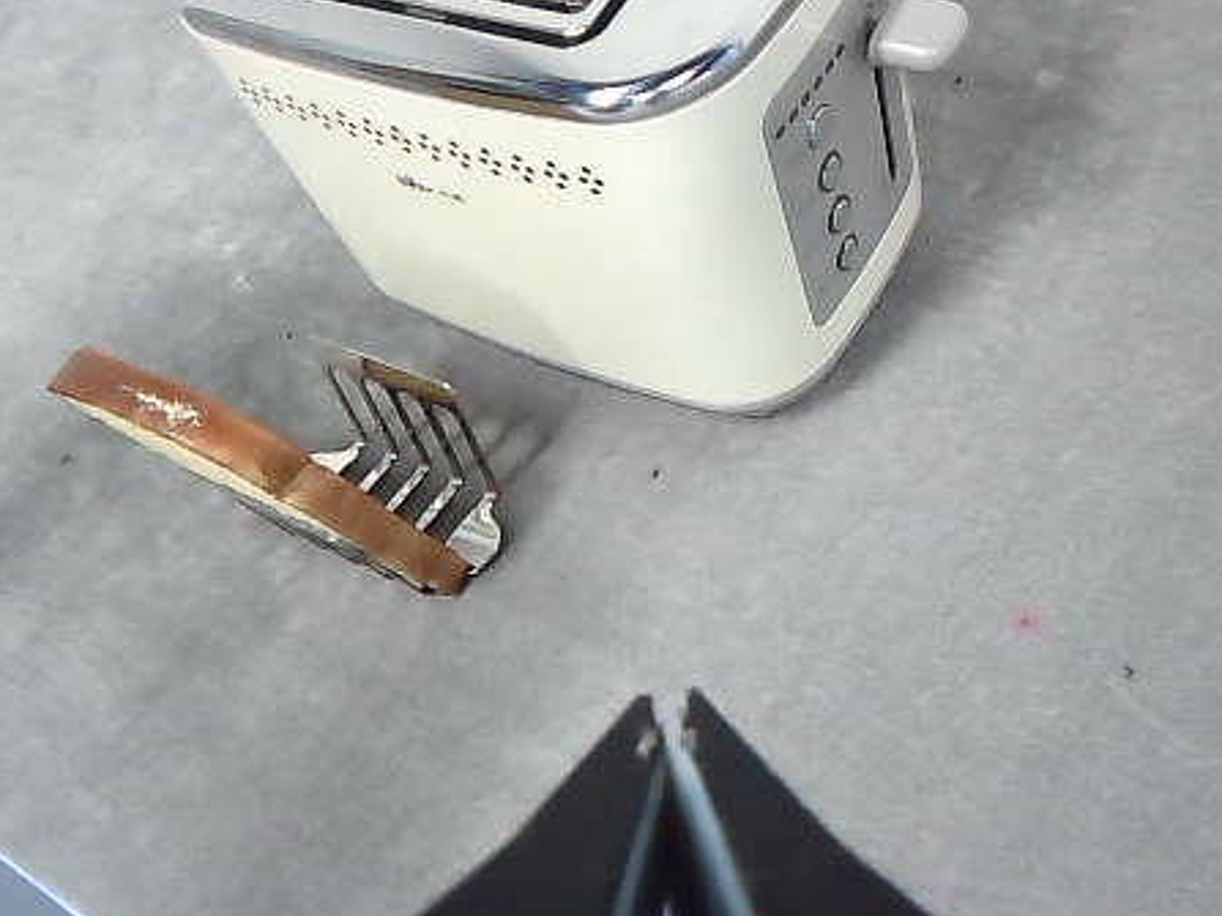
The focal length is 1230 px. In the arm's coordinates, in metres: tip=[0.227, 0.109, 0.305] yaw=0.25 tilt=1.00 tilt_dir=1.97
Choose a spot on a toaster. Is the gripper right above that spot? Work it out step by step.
Toaster: at (578, 80)
Spot straight below the gripper: below the image
Gap right in the image ≈ -0.052 m
Gap up in the image ≈ 0.258 m
Image right, in the arm's axes = (cos(yaw), sin(yaw)) = (cos(0.25), sin(0.25)) = (0.969, 0.247)
Image up, in the arm's axes = (-sin(yaw), cos(yaw)) = (-0.247, 0.969)
Move = gap right * image right + gap up * image up = -0.052 * (0.969, 0.247) + 0.258 * (-0.247, 0.969) = (-0.114, 0.237) m
Goal = tip + move = (0.227, 0.109) + (-0.114, 0.237) = (0.113, 0.346) m
Distance to move = sqrt((-0.114)^2 + 0.237^2) = 0.263 m
Lined up (within 0.02 m)? 0.263 >= 0.02, so no
